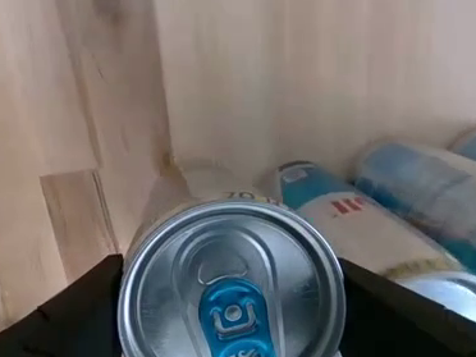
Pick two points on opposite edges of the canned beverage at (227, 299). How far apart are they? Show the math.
Real size ≈ 5.0 cm
Edge pixels: (127, 261), (339, 341)
Size in the image = √((339 - 127)² + (341 - 261)²) = 227 px
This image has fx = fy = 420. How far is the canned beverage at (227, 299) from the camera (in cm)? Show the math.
Distance from the camera = focal length × real size / size in the image = 420 × 5.0 / 227 = 9.3 cm
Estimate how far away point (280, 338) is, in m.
0.093
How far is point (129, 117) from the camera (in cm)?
26.4
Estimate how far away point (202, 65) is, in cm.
21.3
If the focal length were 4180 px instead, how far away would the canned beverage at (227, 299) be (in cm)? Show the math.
Distance from the camera = focal length × real size / size in the image = 4180 × 5.0 / 227 = 92.1 cm
